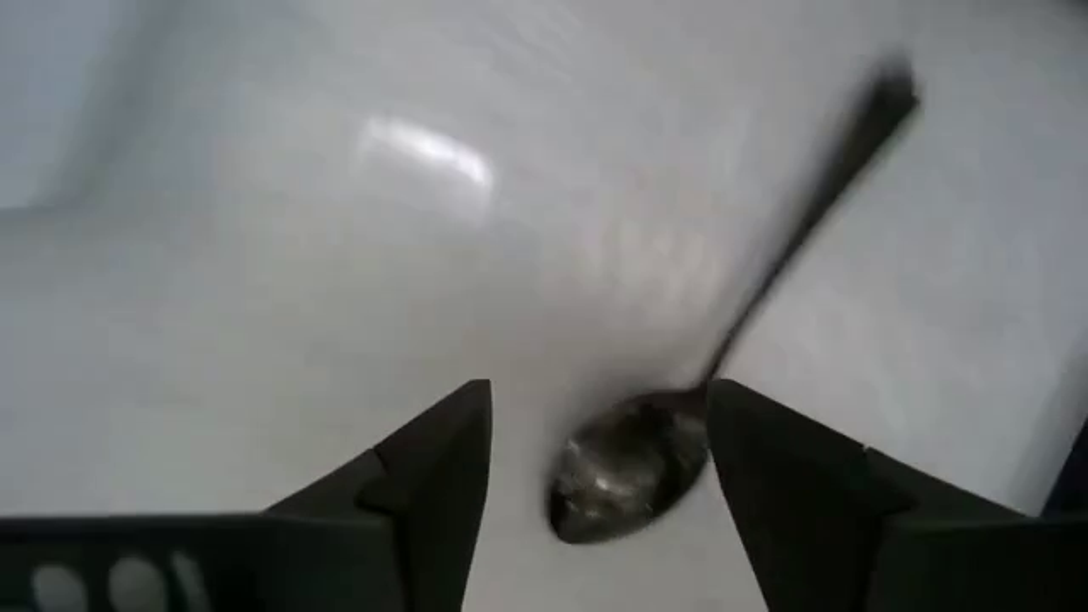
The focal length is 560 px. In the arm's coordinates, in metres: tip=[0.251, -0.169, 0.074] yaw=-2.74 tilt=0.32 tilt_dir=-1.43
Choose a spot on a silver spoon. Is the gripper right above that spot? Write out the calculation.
Silver spoon: pixel (633, 458)
Going straight down, the gripper lands at: (561, 351)
Gap right in the image ≈ 0.026 m
Gap up in the image ≈ -0.038 m
Image right, in the arm's axes = (cos(yaw), sin(yaw)) = (cos(-2.74), sin(-2.74)) = (-0.920, -0.391)
Image up, in the arm's axes = (-sin(yaw), cos(yaw)) = (0.391, -0.920)
Move = gap right * image right + gap up * image up = 0.026 * (-0.920, -0.391) + (-0.038) * (0.391, -0.920) = (-0.039, 0.025) m
Goal = tip + move = (0.251, -0.169) + (-0.039, 0.025) = (0.212, -0.144) m
Distance to move = sqrt((-0.039)^2 + 0.025^2) = 0.046 m
Lined up (within 0.02 m)? 0.046 >= 0.02, so no
